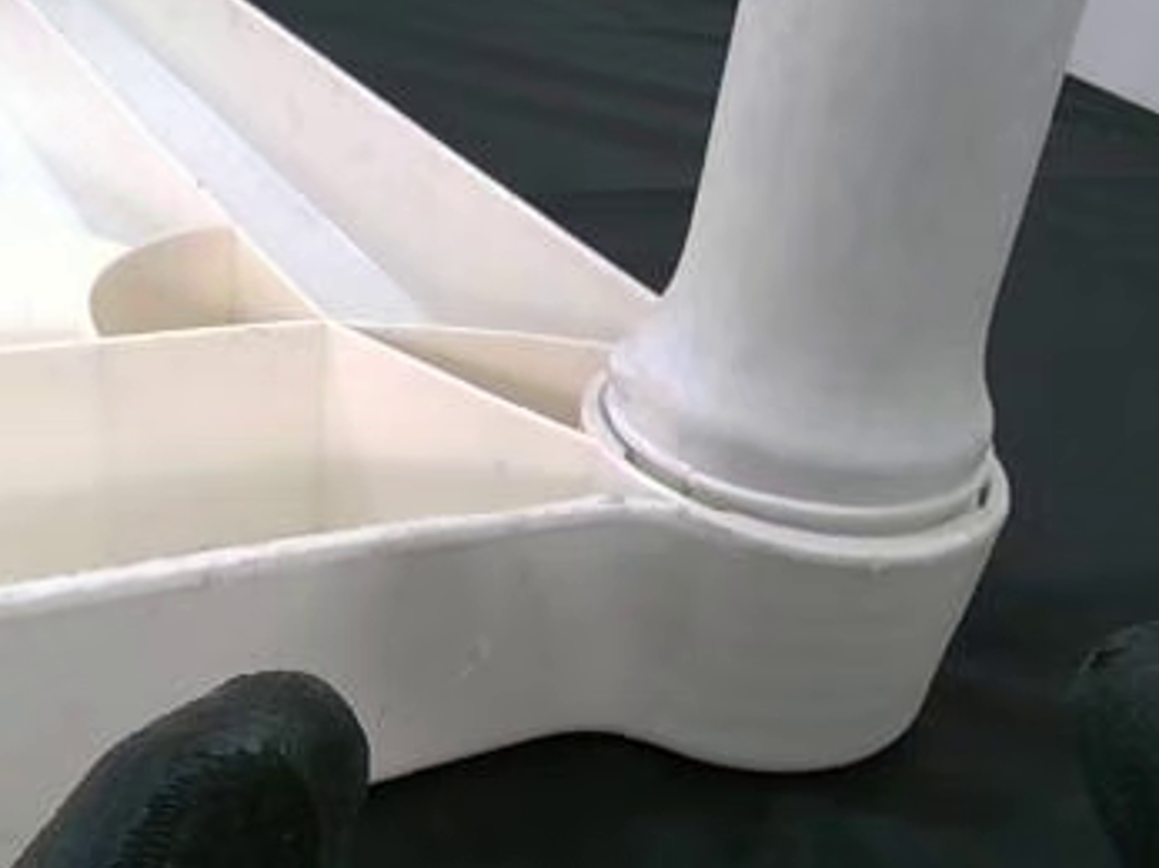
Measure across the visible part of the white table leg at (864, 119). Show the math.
Physical span ≈ 3.4 cm
Endpoints: (726, 86), (1034, 161)
Apparent span = √((1034 − 726)² + (161 − 86)²) = 317 px
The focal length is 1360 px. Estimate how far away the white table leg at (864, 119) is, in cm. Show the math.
Depth = focal length × physical span / apparent span = 1360 × 3.4 / 317 = 14.6 cm
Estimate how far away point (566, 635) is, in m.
0.161
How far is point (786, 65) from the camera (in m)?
0.140
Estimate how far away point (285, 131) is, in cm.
30.8
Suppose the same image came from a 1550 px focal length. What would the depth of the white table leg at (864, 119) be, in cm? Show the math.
Depth = focal length × physical span / apparent span = 1550 × 3.4 / 317 = 16.6 cm
